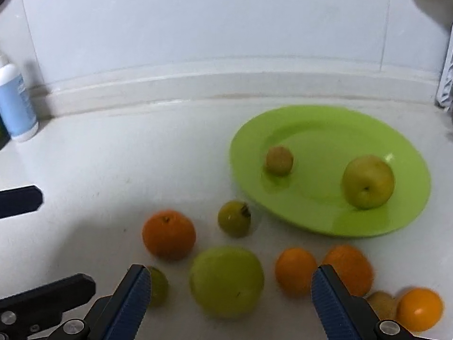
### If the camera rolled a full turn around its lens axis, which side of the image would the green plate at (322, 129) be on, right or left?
right

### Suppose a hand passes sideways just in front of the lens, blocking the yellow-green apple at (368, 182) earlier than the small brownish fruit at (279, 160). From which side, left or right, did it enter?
right

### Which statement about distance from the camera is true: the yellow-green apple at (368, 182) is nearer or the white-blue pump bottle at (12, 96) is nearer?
the yellow-green apple is nearer

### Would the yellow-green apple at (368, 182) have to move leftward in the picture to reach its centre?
yes

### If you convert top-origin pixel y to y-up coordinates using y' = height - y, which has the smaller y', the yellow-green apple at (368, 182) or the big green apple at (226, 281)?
the big green apple

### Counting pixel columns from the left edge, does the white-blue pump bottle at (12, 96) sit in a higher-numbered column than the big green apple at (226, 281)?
no

